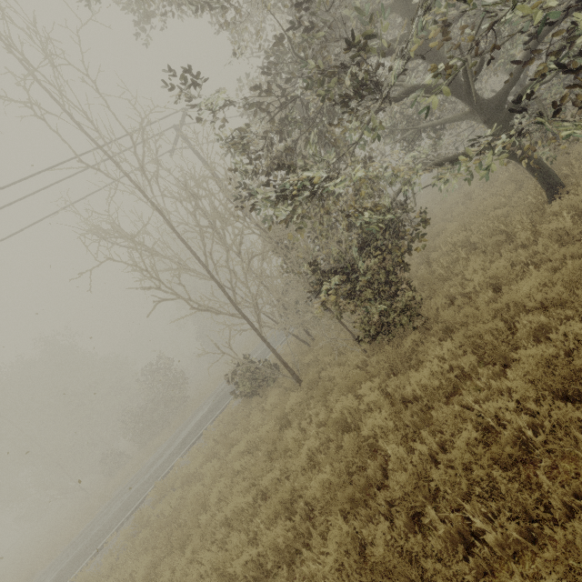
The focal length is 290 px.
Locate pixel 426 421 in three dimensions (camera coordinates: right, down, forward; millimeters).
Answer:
(2451, 2353, 5246)

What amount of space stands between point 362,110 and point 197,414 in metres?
19.6

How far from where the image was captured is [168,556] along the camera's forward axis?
775cm

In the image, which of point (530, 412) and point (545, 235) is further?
point (545, 235)

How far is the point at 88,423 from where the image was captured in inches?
1197

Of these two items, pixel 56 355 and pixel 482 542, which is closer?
pixel 482 542

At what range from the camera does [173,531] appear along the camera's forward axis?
8172mm

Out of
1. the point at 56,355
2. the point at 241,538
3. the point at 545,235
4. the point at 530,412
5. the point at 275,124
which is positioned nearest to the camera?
the point at 530,412

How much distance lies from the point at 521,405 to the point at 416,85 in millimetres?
7066

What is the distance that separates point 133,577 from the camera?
8227 mm

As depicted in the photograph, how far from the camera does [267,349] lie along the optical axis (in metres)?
20.2

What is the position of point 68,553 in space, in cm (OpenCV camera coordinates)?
(-1108, 1308, 1451)

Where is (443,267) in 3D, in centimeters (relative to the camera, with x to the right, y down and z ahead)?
(469, -71, 896)

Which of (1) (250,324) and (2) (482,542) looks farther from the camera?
(1) (250,324)

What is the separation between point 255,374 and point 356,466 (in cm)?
806

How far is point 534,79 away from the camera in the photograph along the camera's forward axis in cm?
441

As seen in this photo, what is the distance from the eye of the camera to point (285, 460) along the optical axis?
23.3ft

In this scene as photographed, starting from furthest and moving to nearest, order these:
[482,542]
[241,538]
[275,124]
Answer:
[275,124] → [241,538] → [482,542]

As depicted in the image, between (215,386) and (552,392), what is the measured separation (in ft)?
78.9

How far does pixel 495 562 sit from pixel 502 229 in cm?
837

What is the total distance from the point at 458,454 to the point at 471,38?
545 centimetres

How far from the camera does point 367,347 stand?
9.20 m
